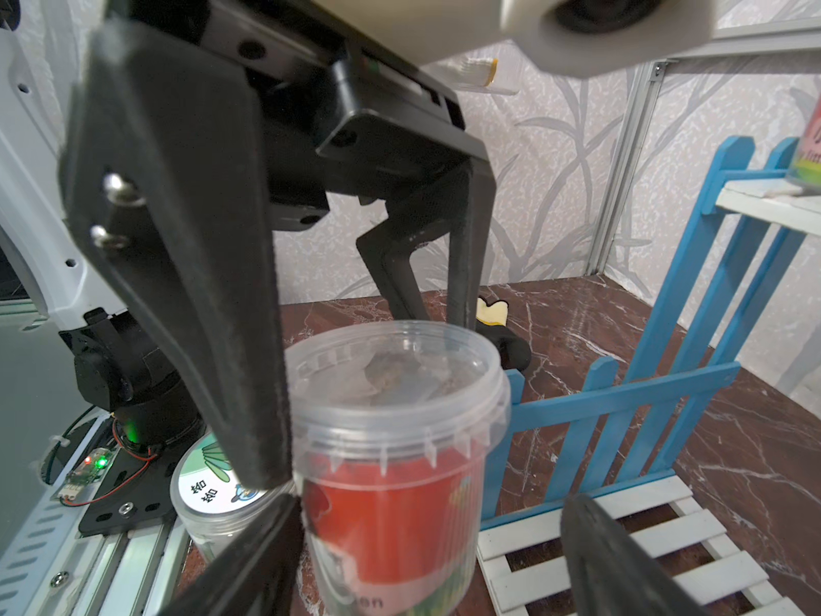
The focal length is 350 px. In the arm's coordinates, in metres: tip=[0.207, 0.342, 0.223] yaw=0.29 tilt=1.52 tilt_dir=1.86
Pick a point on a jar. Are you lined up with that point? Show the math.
Jar: at (396, 480)
Spot straight below the gripper: (433, 508)
Offset right in the image ≈ -0.008 m
Offset up in the image ≈ -0.009 m, after correcting for the viewing angle (in raw pixels, the point is above the landing spot)
Image right, in the arm's axes = (cos(yaw), sin(yaw)) = (cos(0.29), sin(0.29)) = (0.958, 0.286)
Image up, in the arm's axes = (-sin(yaw), cos(yaw)) = (-0.286, 0.958)
Move = offset right · image right + offset up · image up = -0.008 · (0.958, 0.286) + (-0.009) · (-0.286, 0.958) = (-0.005, -0.011) m
New position = tip + move = (0.207, 0.342) + (-0.005, -0.011) = (0.202, 0.331) m
Length of the move = √((-0.005)² + (-0.011)²) = 0.012 m
Lined up (within 0.02 m)? 0.012 < 0.02, so yes
